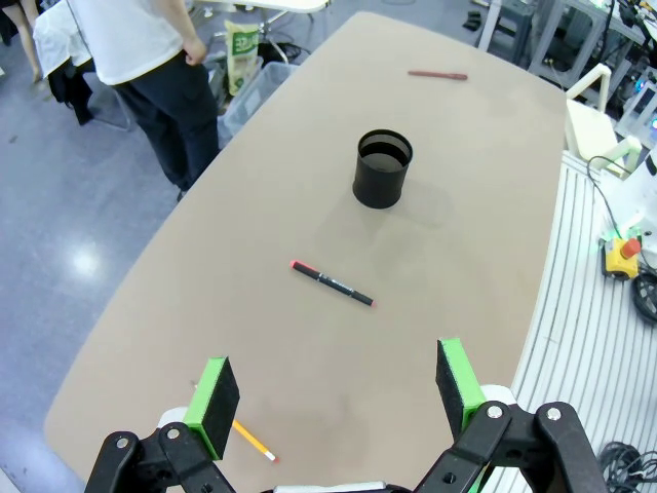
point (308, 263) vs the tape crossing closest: tape crossing not found
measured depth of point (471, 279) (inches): 21.7
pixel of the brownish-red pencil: (438, 75)
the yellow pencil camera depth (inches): 17.3
